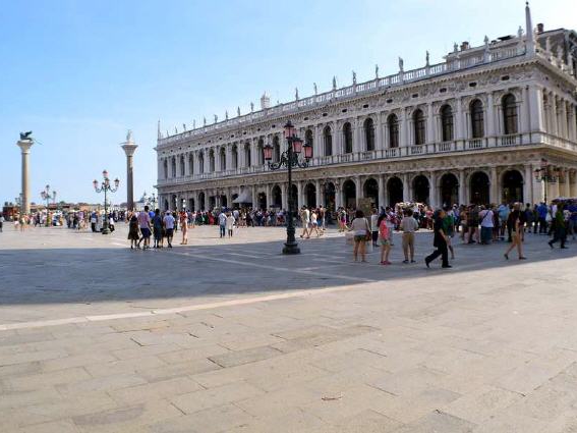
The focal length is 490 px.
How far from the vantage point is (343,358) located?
479cm

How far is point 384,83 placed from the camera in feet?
127

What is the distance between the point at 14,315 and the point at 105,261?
7.74 meters

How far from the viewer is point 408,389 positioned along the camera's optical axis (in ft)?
12.9

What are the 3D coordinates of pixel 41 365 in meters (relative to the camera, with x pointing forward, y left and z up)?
(4.58, 2.30, -1.38)

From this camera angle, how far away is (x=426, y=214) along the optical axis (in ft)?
95.7

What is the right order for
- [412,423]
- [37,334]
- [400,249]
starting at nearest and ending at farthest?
[412,423] < [37,334] < [400,249]

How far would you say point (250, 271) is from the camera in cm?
1155

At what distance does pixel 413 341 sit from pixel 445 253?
6.45 m

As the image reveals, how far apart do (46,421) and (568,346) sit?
4.76 meters

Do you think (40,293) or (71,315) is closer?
(71,315)

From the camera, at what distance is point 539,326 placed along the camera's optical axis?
19.1 feet

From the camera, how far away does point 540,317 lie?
6.28 meters

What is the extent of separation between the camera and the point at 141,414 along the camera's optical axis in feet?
11.5

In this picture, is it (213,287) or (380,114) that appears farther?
(380,114)

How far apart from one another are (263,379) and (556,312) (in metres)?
4.41

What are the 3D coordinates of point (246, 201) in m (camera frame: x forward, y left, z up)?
(50.59, 4.28, 1.56)

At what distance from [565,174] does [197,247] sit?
27683 mm

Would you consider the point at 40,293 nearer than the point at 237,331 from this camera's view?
No

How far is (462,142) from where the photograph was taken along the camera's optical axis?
33857mm

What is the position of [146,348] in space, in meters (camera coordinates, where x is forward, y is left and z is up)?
(5.15, 1.48, -1.38)

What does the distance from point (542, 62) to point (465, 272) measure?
26.0 metres

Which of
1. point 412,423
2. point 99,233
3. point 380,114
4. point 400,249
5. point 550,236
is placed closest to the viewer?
point 412,423
